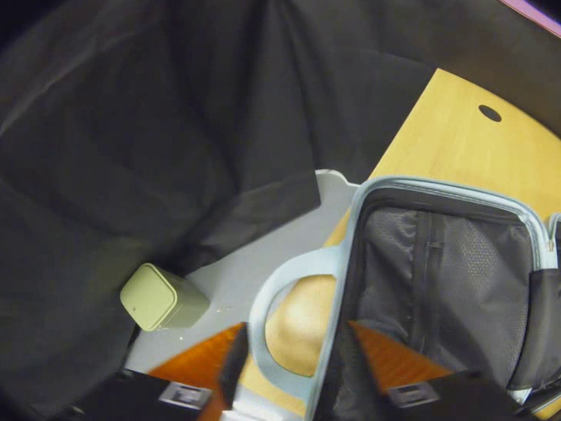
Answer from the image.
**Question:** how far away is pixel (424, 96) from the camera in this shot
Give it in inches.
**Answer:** 13.8 in

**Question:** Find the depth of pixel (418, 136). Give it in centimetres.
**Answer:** 30.4 cm

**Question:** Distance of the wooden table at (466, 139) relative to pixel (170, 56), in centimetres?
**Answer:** 51.5 cm

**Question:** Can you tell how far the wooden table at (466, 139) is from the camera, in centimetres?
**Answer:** 29.3 cm

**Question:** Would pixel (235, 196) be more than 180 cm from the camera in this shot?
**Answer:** no

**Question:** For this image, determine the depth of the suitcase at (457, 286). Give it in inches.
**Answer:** 6.5 in

